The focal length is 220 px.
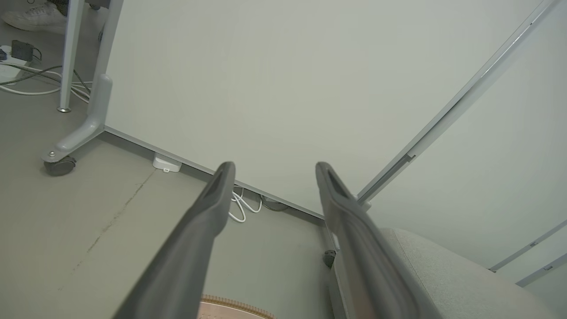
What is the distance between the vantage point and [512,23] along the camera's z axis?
1.923ft

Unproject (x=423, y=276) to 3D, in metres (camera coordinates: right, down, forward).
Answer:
(0.327, 0.289, 0.491)

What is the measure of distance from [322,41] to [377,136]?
376 millimetres

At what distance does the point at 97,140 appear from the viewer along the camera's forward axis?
71.7cm

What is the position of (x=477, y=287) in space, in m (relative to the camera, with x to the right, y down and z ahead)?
(0.505, 0.350, 0.532)

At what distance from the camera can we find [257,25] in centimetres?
56.7

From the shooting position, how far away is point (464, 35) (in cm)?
60.2

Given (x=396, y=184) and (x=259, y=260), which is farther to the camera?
(x=396, y=184)

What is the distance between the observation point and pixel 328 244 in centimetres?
94.7

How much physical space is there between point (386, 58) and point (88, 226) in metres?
0.91

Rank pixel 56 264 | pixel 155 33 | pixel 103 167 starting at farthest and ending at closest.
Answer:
pixel 103 167 > pixel 155 33 > pixel 56 264

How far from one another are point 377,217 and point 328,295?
0.42 metres

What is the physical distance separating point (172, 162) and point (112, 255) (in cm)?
35.5

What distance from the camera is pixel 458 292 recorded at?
47.6cm

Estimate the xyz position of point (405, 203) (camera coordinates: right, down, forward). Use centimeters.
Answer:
(53.6, 22.2, 94.3)

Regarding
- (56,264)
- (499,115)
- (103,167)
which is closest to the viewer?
(56,264)

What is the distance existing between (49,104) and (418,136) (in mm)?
1313

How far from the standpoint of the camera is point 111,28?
54.9cm

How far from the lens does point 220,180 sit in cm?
8.9

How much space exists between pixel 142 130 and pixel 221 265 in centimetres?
49.5

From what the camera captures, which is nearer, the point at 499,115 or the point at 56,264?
the point at 56,264

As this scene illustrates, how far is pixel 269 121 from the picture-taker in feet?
2.33

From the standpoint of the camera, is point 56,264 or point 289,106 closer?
point 56,264
